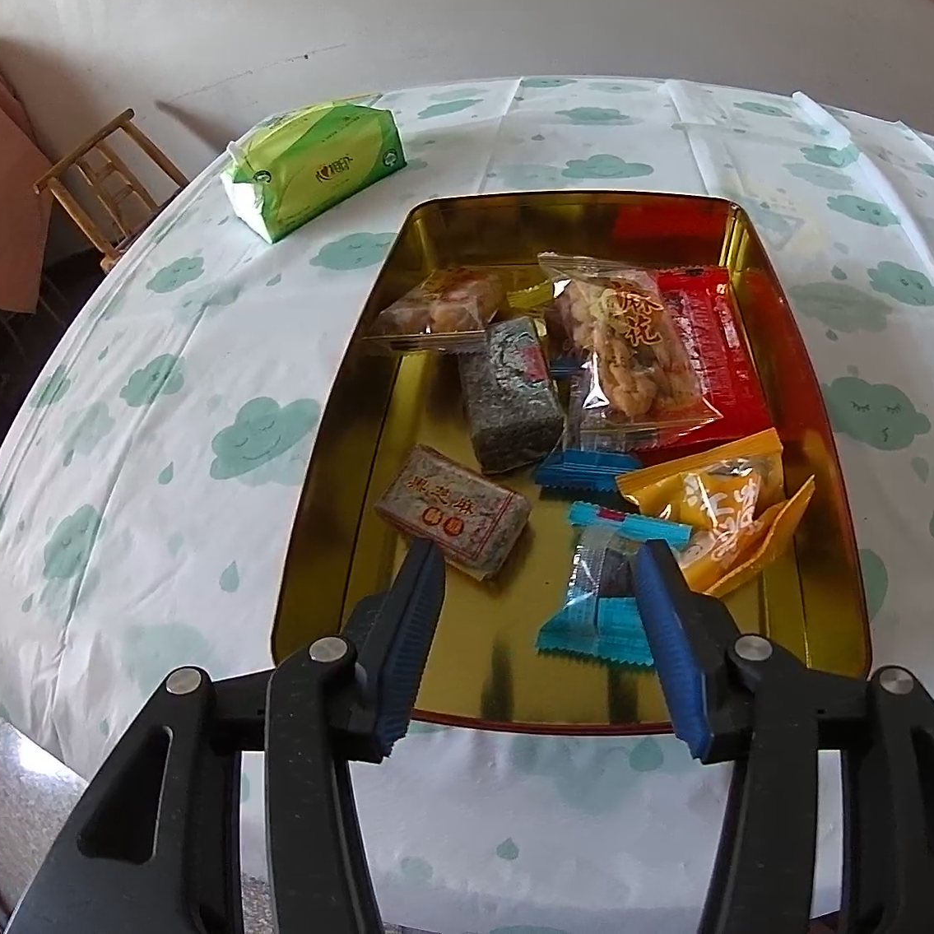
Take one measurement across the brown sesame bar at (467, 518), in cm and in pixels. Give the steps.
Physical size ≈ 5.0 cm
Edges: (397, 474), (513, 547)
Size in the image = sqrt((513 - 397)^2 + (547 - 474)^2) = 137 px
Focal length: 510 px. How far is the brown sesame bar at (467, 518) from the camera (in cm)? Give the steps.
Depth = focal length * physical size / size in the image = 510 * 5.0 / 137 = 18.6 cm
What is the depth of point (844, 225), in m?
0.31
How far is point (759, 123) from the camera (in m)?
0.41
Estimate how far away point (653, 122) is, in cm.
40.9
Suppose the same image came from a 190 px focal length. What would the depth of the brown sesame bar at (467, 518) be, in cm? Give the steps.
Depth = focal length * physical size / size in the image = 190 * 5.0 / 137 = 6.9 cm
